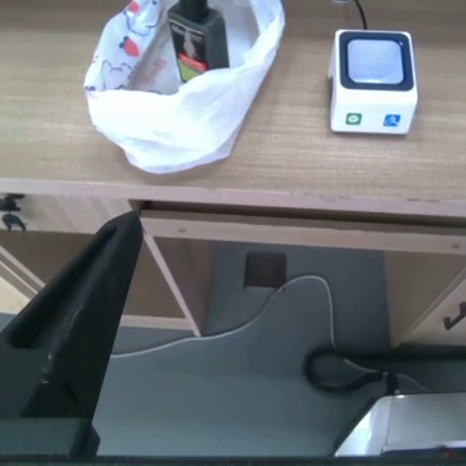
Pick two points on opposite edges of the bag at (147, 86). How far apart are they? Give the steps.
Actual size ≈ 19.5 cm
Edges: (84, 86), (259, 86)
Size in the image = 259 − 84 = 175 px
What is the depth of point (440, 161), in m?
0.506
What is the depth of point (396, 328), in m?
1.075
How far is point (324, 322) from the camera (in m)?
1.150
